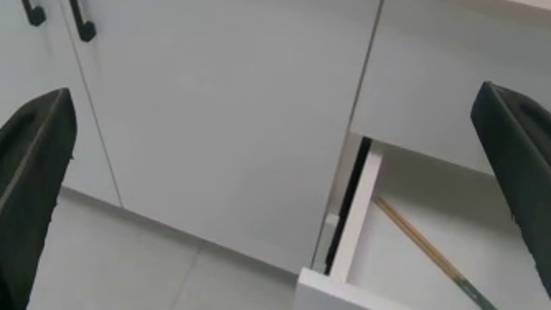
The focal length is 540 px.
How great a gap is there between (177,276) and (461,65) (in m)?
0.757

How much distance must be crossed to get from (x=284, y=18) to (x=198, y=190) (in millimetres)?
414

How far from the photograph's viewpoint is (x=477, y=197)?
2.794 feet

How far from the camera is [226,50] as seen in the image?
0.633 meters

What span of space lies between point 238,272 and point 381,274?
43.4cm

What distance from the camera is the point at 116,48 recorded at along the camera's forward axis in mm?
695

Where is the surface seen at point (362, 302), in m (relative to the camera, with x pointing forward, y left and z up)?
(0.562, -0.083, -0.146)

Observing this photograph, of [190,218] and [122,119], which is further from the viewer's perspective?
[190,218]

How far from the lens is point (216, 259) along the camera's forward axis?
1.137m

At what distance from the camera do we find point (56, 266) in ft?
3.592

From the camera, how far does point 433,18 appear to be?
0.515 meters

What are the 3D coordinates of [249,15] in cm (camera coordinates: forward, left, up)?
(58.1, 3.1, 15.1)

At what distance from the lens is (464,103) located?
0.582 m

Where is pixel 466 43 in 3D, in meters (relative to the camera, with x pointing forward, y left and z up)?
(0.527, -0.177, 0.107)

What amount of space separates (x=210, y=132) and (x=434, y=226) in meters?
0.350

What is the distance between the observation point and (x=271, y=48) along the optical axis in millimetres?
609

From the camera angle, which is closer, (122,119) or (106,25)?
(106,25)

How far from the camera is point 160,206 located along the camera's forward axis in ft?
3.274

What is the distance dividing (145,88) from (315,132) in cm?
24.2

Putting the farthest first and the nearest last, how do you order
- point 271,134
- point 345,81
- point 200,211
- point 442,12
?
1. point 200,211
2. point 271,134
3. point 345,81
4. point 442,12

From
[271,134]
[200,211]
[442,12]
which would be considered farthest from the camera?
[200,211]

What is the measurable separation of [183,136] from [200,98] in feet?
0.320

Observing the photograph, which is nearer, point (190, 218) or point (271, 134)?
point (271, 134)
